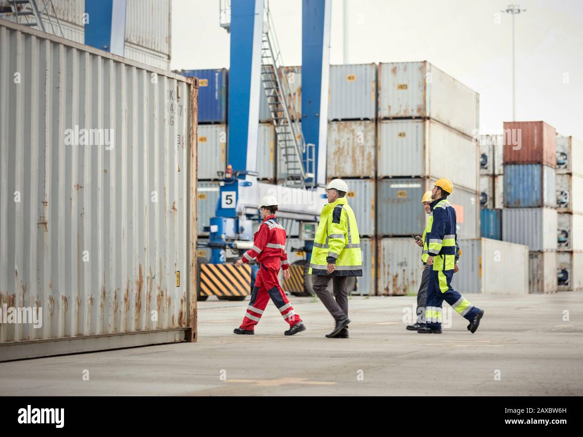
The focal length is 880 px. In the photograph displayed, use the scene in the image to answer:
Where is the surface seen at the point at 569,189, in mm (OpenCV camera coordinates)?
(15391, -1633, 48457)

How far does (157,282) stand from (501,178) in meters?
40.1

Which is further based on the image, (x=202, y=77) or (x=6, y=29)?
(x=202, y=77)

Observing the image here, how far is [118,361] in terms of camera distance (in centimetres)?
813

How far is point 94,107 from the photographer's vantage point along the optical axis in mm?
8900

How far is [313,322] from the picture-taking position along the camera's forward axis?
1445 cm

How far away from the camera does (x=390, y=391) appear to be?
6042 millimetres

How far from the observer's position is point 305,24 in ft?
88.6

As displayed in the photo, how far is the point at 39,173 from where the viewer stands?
820 cm

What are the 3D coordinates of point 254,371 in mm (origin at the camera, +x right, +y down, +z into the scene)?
(-304, 1275, 7278)

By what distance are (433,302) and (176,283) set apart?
136 inches

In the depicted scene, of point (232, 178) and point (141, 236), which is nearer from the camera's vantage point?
point (141, 236)

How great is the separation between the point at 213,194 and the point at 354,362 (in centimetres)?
2462

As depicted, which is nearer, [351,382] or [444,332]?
[351,382]

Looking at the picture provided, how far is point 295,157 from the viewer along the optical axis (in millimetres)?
27125

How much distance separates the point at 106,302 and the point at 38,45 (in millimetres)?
2646

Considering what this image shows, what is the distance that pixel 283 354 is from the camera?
887 centimetres

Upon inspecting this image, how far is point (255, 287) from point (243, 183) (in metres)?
10.9

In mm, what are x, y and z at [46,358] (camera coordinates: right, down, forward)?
(-2331, 1329, 8330)

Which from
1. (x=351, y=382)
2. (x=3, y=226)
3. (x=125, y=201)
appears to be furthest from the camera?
(x=125, y=201)

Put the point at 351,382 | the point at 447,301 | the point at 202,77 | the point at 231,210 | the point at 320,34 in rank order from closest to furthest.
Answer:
the point at 351,382 → the point at 447,301 → the point at 231,210 → the point at 320,34 → the point at 202,77

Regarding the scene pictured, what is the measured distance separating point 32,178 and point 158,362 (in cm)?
207

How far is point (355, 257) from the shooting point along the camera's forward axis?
10742mm
